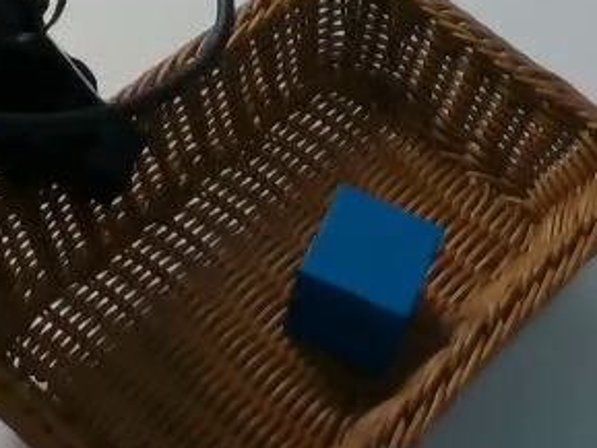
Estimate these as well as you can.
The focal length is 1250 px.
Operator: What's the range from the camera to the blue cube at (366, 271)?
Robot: about 530 mm
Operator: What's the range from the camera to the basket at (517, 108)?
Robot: about 615 mm
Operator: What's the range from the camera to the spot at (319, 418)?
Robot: about 548 mm
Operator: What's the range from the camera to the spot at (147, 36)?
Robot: about 728 mm
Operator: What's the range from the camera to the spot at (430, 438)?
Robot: about 552 mm
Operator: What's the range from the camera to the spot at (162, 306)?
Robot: about 588 mm
